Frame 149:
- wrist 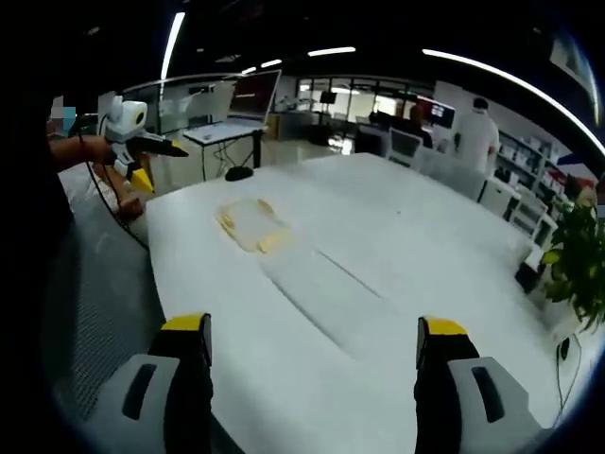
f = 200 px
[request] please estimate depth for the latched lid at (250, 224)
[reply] ~41.0 cm.
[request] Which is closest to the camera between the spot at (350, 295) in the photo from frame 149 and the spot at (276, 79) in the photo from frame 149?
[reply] The spot at (350, 295) in the photo from frame 149.
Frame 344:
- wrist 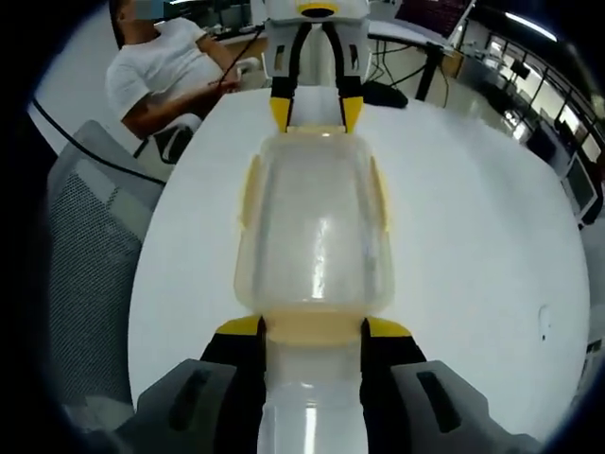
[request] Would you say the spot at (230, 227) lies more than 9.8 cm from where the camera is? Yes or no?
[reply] Yes.
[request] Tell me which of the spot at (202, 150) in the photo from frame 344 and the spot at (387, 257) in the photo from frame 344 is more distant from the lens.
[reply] The spot at (202, 150) in the photo from frame 344.
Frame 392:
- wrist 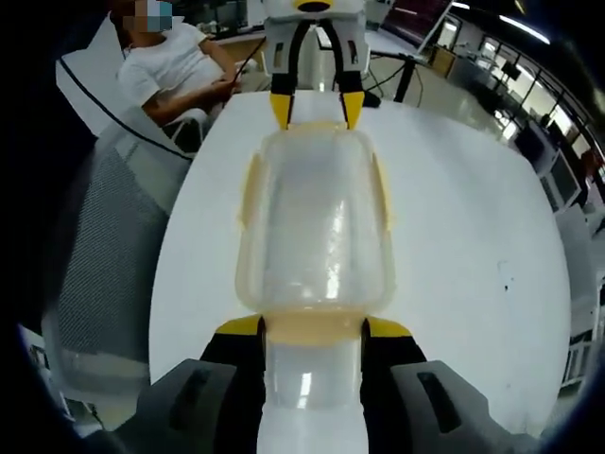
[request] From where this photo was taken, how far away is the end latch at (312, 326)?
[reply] ~11.6 cm.
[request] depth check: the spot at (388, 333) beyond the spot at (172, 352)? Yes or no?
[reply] No.
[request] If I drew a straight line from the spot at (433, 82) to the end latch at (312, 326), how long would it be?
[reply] ~410.9 cm.
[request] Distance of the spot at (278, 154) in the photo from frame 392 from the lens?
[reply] ~19.8 cm.
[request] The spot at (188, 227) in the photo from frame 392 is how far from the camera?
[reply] ~25.3 cm.
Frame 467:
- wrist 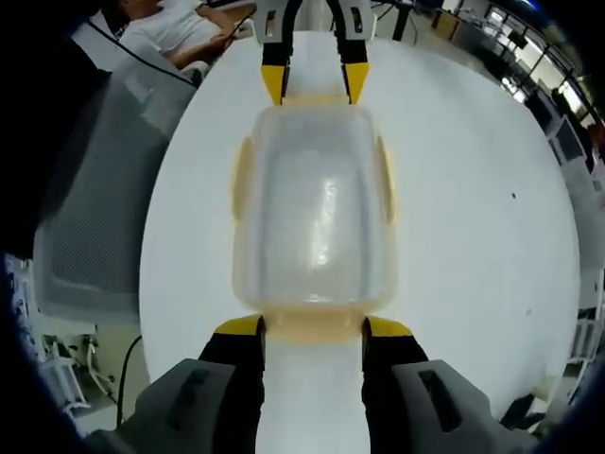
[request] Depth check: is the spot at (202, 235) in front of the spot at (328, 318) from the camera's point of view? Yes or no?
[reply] No.
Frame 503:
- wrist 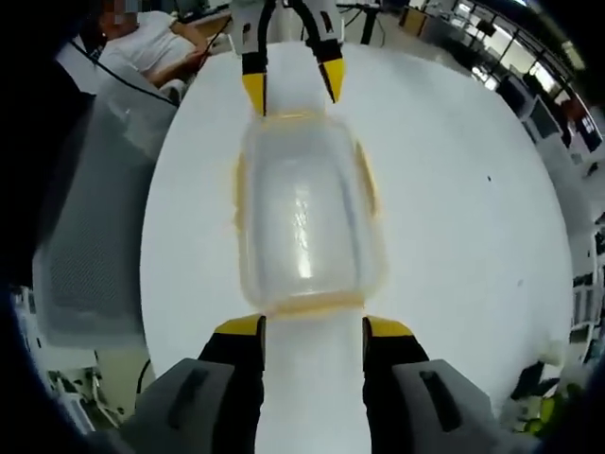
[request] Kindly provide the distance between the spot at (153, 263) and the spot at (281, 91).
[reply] ~33.4 cm.
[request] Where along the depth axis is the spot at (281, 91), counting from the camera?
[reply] ~28.5 cm.
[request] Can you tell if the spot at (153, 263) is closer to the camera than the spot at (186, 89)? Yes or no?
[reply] Yes.
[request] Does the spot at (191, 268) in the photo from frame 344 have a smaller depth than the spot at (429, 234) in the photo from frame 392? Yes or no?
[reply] Yes.
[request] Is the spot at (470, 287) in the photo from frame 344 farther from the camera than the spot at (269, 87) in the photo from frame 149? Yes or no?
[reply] No.
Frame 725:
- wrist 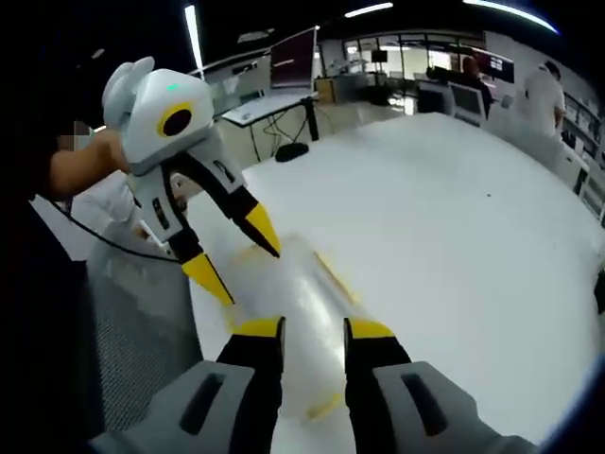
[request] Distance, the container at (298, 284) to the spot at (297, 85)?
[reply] ~62.5 cm.
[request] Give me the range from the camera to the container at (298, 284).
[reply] ~25.5 cm.
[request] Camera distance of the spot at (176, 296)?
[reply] ~25.2 cm.
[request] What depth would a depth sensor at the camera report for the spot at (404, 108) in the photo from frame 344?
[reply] ~29.7 cm.
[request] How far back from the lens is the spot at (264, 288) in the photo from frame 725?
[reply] ~25.9 cm.
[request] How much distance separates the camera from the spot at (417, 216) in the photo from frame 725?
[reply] ~29.8 cm.
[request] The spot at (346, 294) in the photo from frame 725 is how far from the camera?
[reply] ~23.3 cm.
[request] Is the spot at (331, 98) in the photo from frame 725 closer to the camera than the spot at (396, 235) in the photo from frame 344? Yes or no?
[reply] No.
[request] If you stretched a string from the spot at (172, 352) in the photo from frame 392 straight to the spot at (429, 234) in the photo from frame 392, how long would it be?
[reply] ~39.6 cm.
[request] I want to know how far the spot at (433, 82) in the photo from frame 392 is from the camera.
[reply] ~232.3 cm.
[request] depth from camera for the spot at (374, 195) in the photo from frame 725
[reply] ~35.4 cm.
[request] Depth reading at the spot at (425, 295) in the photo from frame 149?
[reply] ~29.3 cm.
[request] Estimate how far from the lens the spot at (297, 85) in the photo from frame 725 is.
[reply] ~54.2 cm.
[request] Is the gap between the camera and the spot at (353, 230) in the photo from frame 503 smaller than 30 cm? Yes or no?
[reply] Yes.
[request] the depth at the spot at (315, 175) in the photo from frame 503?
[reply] ~23.2 cm.
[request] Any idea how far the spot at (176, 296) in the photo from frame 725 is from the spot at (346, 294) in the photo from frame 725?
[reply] ~25.8 cm.
